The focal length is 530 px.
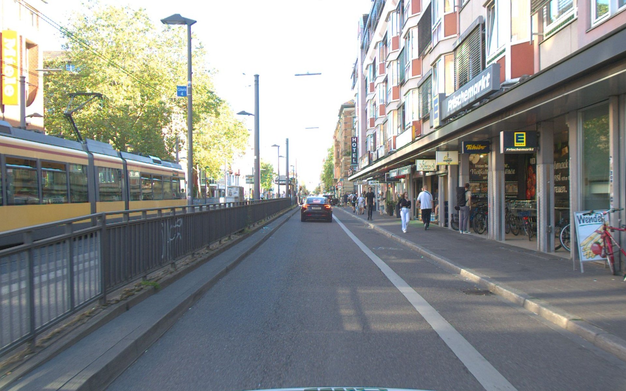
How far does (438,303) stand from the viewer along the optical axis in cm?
782

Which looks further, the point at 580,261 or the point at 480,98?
the point at 480,98

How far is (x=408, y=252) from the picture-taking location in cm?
1592

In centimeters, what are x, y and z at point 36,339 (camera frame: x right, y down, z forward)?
(-226, 113, 422)

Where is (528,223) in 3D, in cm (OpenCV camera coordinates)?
(620, 88, 1551)

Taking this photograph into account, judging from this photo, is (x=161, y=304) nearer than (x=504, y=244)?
Yes

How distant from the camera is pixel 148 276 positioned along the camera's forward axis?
278 inches

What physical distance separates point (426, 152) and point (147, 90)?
1567 inches

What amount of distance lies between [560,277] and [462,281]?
5.71 feet

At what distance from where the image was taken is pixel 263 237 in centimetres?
1860

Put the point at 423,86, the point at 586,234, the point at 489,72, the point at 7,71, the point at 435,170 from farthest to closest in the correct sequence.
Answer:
the point at 7,71, the point at 423,86, the point at 435,170, the point at 489,72, the point at 586,234

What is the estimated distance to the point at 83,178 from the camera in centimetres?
1835

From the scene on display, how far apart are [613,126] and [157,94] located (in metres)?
47.7

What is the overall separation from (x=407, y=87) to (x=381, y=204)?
12.6 meters

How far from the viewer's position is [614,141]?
366 inches

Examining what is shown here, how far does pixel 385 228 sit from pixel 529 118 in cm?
1430

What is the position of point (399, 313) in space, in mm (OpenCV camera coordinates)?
(1091, 1553, 7095)

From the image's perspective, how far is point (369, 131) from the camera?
47.4m

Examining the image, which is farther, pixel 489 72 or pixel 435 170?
pixel 435 170

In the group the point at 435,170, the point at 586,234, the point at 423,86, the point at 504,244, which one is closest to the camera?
the point at 586,234

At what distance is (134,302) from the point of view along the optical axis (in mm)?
6236

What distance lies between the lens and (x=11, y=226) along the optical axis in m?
13.7

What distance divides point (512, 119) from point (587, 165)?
76.2 inches
